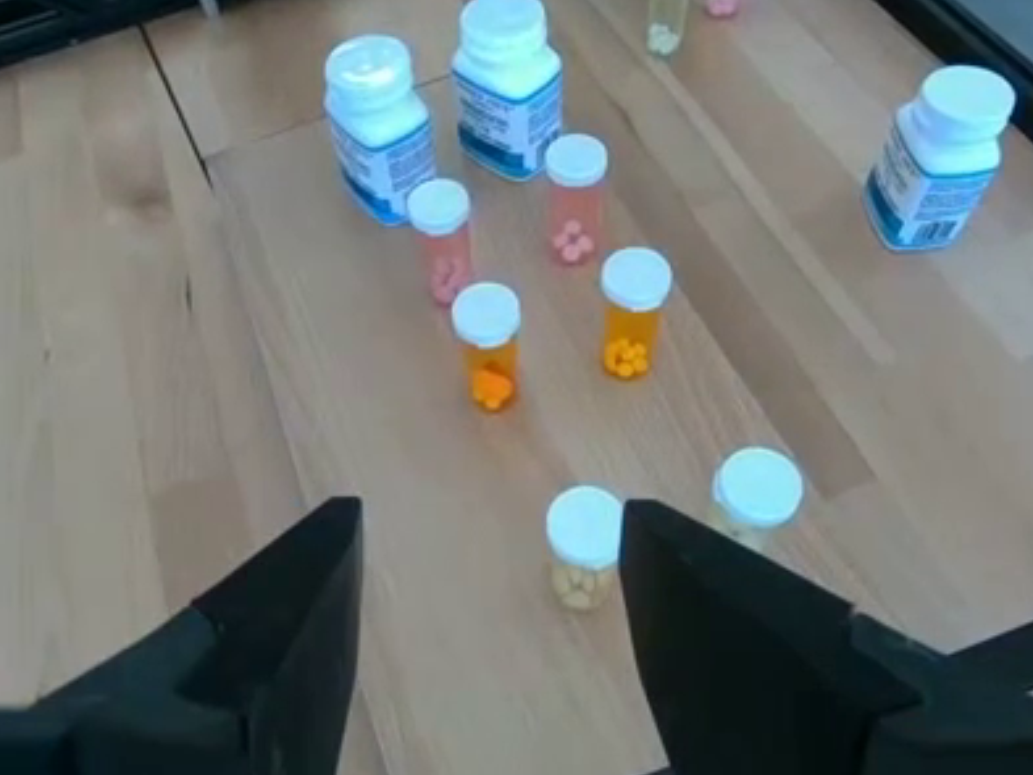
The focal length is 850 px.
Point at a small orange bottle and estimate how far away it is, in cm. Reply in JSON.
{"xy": [634, 266], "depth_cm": 33.4}
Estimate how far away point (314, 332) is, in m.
0.418
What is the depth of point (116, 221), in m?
0.545
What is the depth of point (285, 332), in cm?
42.0
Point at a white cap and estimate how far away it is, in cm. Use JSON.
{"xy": [758, 482], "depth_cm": 28.2}
